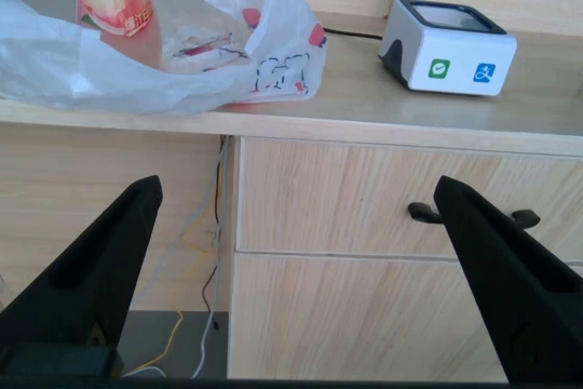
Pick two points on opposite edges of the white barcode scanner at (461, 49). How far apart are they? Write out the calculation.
Real span: about 12.9 cm
Opposite edges: (382, 41), (514, 55)
Span in the image = sqrt((514 - 382)^2 + (55 - 41)^2) = 133 px
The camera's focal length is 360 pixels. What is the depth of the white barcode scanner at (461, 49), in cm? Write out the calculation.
Depth = focal length * real span / span in the image = 360 * 12.9 / 133 = 34.9 cm
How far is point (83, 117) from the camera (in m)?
0.259
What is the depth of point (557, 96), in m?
0.368
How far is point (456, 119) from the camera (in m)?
0.305
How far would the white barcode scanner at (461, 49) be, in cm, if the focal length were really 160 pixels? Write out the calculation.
Depth = focal length * real span / span in the image = 160 * 12.9 / 133 = 15.5 cm
